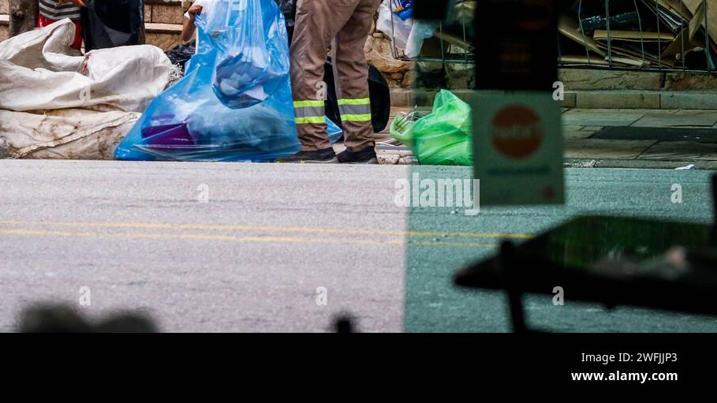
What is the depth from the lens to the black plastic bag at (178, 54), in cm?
1717.2
